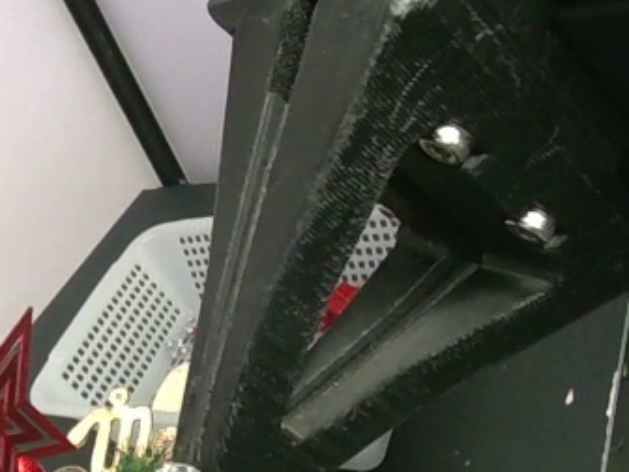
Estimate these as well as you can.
> ok so the point at (109, 128) and the point at (551, 118), which one is further away from the camera in this shot
The point at (109, 128)
> If I'm looking through this camera, how far away is the point at (339, 6) (inches)?
3.9 in
> How far does the camera sit from the point at (229, 315) (inches)?
4.3 in
> Give the 3D distance separating the point at (545, 229) and the point at (229, 315). In inches, please.
1.9 in
> Estimate the distance from the camera to the point at (498, 103). In inches, please.
3.9 in
> How far apart are the point at (498, 103) and the point at (339, 6) in real space, point to point (inches)?
0.9 in
> Estimate the distance from the camera to the point at (274, 32). In inches, please.
4.6 in
